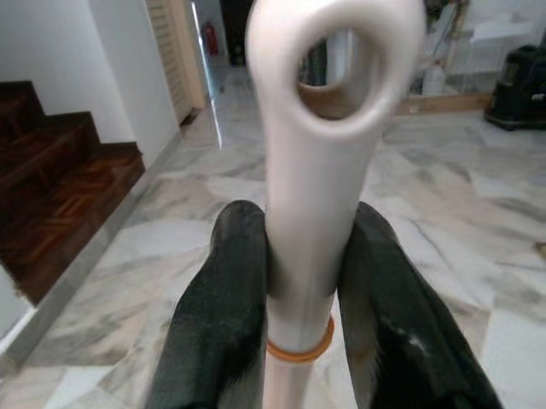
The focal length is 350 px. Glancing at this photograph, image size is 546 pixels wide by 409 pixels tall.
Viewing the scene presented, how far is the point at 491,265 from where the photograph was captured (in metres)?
1.07

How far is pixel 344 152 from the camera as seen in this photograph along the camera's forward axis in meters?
0.06

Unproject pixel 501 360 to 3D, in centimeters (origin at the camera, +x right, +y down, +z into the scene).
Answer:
(54.3, 38.0, 83.5)

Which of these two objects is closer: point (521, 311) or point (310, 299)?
point (310, 299)

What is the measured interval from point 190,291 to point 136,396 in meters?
0.95

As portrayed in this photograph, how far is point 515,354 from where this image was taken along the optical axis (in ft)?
2.77

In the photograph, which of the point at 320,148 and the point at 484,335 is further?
the point at 484,335

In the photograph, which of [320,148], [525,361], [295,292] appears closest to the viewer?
[320,148]

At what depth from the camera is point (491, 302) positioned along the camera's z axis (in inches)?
37.83

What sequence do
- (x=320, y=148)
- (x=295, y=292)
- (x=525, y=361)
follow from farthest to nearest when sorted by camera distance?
1. (x=525, y=361)
2. (x=295, y=292)
3. (x=320, y=148)

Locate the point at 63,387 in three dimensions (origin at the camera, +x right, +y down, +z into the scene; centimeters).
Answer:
(-53.6, 46.7, 88.1)

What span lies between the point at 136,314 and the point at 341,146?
1.13 meters

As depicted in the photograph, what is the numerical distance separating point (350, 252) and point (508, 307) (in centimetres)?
109.4

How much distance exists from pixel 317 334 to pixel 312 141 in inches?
2.60

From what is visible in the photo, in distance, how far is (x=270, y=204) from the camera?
76 mm

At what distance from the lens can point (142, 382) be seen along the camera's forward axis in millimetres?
873

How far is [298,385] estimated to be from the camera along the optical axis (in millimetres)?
125

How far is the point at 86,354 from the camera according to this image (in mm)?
955

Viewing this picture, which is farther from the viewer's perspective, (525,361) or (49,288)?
(49,288)

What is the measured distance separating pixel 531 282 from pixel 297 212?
1212 mm

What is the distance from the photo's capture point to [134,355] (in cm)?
93.5

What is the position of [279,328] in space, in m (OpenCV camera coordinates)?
(0.001, 0.036, 0.099)

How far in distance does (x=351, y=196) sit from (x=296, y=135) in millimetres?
19
